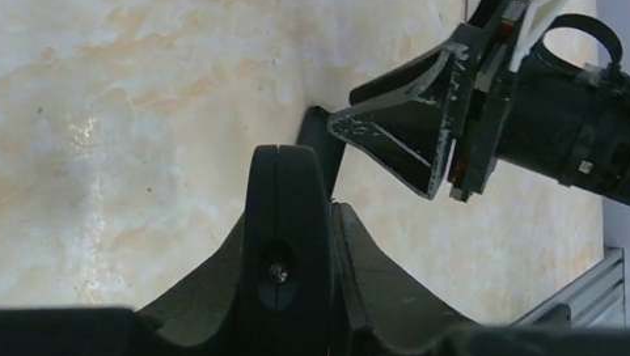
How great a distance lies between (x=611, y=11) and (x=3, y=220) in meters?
0.792

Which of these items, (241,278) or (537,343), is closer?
(537,343)

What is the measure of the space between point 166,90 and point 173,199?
0.188 ft

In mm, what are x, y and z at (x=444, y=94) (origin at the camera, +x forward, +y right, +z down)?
(274, 63, -41)

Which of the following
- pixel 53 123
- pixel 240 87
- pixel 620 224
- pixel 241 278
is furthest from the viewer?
pixel 620 224

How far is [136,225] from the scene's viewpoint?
0.285 metres

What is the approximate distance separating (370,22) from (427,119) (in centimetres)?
13.8

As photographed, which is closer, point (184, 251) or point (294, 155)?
point (294, 155)

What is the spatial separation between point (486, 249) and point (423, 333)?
492mm

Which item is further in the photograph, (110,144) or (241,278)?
(110,144)

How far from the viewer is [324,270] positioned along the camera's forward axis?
3.52 inches

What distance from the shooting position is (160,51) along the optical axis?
0.288 meters

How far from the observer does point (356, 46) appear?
0.397 m

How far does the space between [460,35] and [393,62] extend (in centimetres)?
17.5

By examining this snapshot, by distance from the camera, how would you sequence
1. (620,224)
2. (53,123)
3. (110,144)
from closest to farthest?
(53,123) < (110,144) < (620,224)

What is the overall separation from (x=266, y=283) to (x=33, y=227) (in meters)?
0.198

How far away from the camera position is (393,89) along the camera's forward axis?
1.130 feet

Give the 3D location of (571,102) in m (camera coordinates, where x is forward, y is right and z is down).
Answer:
(0.266, 0.120, -0.036)

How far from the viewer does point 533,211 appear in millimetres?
614

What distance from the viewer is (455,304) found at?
19.98 inches

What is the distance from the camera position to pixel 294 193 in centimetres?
9.6

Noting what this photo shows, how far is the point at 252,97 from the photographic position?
33.2 centimetres

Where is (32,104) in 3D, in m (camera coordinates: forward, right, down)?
(0.245, -0.125, -0.033)
